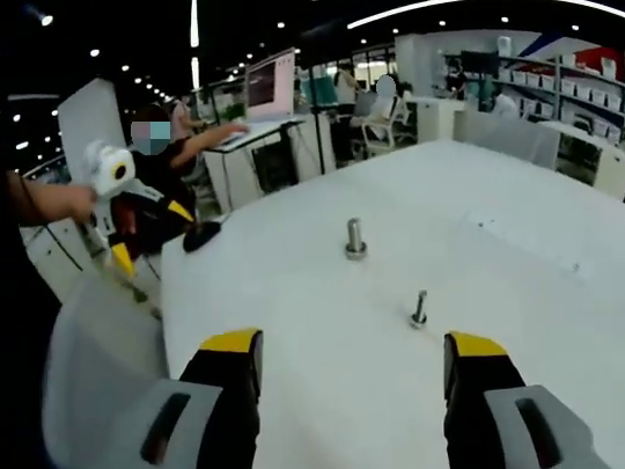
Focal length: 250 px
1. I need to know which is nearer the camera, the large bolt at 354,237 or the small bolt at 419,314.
the small bolt
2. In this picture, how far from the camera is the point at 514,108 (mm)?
roughly 2372 millimetres
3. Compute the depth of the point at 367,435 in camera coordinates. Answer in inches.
roughly 6.8 inches
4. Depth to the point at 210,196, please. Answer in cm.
roughly 290.9 centimetres
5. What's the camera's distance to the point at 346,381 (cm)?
roughly 23.0 centimetres
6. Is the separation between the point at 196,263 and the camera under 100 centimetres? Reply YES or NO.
YES
